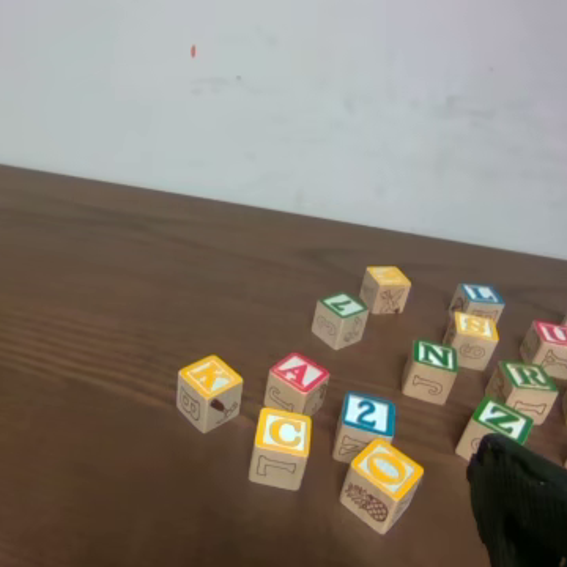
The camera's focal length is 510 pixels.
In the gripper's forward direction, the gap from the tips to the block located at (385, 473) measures 12.4 centimetres.
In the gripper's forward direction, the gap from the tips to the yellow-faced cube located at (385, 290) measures 31.6 centimetres.
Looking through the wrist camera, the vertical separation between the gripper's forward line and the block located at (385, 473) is 13.3 centimetres down.
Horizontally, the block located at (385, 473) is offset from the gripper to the right.
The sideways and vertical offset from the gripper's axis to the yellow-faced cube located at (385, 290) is 14.0 centimetres right and 12.3 centimetres down.
